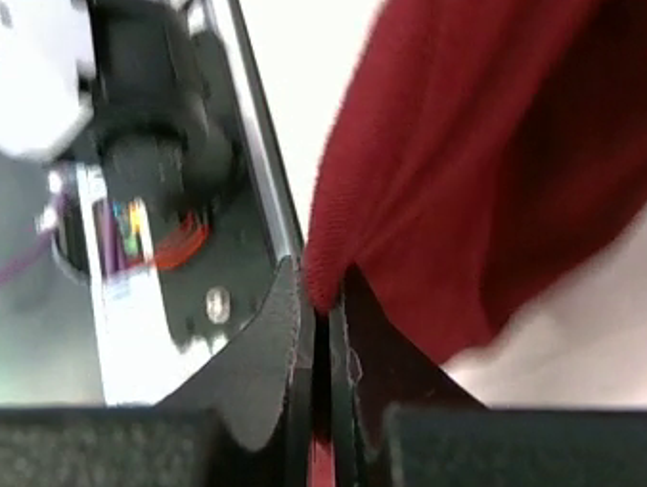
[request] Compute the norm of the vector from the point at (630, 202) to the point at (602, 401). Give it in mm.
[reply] Just about 98 mm.
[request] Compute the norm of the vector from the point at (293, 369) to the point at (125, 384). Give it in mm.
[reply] Just about 374 mm.
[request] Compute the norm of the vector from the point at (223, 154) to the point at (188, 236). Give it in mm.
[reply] Just about 55 mm.
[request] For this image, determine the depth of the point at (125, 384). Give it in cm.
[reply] Somewhere near 44.4 cm.
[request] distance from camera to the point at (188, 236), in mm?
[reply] About 442 mm.
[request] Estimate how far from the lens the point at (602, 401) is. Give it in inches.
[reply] I'd estimate 14.5 in.
